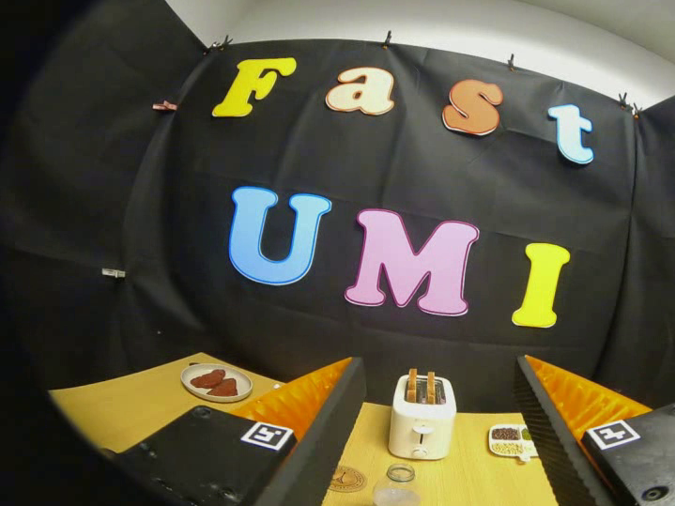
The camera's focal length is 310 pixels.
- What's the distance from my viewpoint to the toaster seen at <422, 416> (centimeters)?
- It's 46.3 centimeters away.
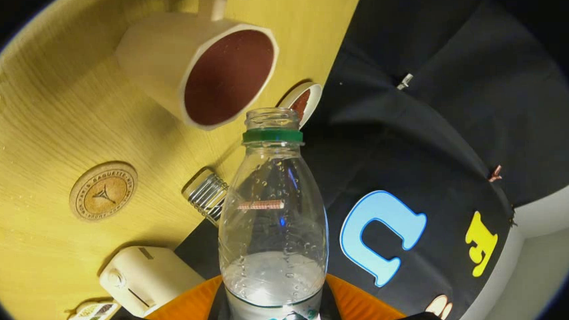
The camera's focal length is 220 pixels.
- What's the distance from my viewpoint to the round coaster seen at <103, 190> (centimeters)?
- It's 19.0 centimeters away.
